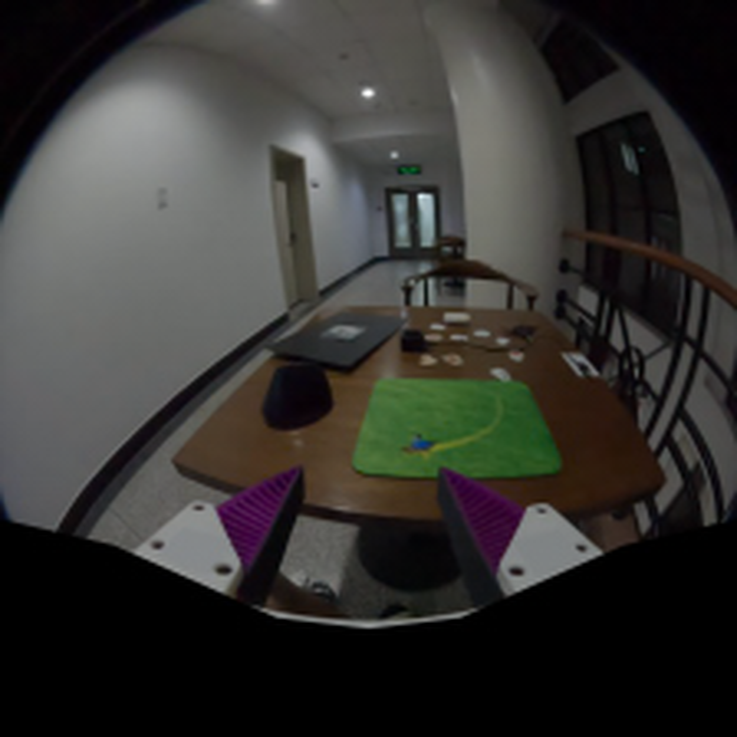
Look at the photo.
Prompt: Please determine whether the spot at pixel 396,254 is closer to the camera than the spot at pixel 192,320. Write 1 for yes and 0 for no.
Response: 0

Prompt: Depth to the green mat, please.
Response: 0.37 m

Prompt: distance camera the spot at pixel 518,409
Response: 0.38 m

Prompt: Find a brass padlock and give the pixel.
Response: Not visible

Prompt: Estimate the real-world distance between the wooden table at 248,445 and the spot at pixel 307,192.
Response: 3.73 m

